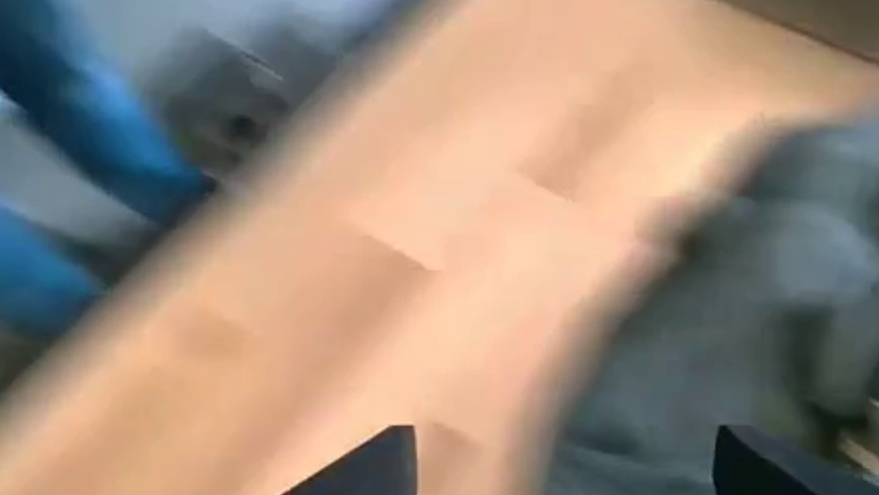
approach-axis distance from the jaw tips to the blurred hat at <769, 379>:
16.7 cm
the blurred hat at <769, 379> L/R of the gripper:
right
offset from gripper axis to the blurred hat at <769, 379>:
right 9.9 cm; down 6.3 cm
